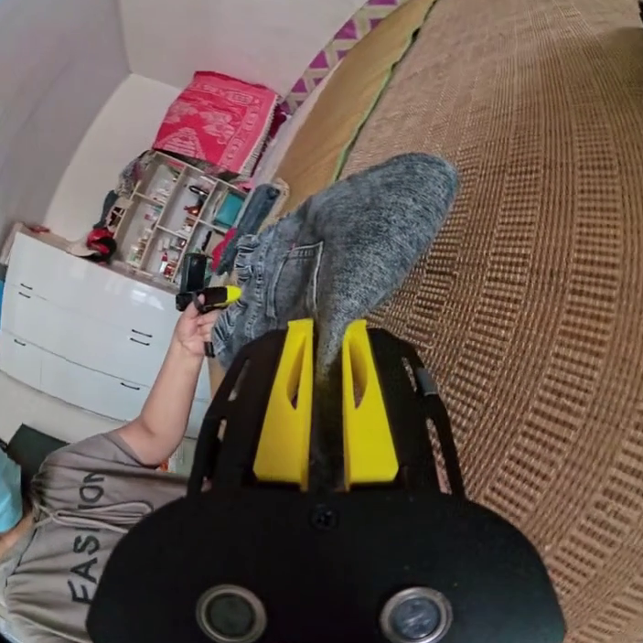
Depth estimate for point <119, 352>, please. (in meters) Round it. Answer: Approximately 2.47 meters.
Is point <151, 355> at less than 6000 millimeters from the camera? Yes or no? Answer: yes
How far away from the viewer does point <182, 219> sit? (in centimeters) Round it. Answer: Its depth is about 307 centimeters.
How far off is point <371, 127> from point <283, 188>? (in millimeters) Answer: About 491 millimeters apart.
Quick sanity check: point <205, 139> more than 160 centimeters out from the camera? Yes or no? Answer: yes
